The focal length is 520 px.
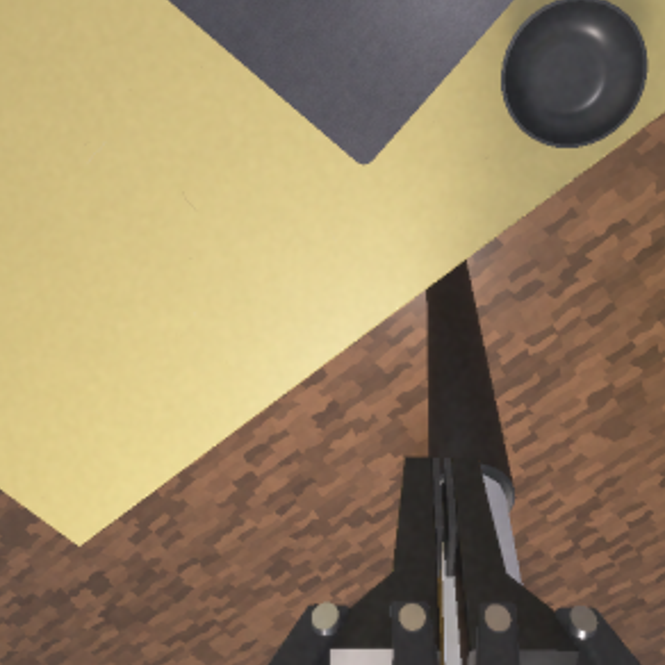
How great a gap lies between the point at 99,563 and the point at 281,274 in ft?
6.22

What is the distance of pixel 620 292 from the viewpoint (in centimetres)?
128.5

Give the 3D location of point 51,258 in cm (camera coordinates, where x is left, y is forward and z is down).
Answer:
(25.0, 52.3, -7.7)

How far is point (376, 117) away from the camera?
0.41 metres

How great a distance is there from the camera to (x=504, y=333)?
55.25 inches

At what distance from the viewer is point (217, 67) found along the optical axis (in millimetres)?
408

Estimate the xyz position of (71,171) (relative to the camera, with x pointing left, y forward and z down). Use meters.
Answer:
(0.220, 0.476, -0.145)

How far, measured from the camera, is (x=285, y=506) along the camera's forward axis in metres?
1.84

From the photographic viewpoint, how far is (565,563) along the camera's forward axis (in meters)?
1.79

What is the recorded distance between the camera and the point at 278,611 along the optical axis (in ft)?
6.84

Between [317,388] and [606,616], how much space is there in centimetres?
132.2

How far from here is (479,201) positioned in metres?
0.43
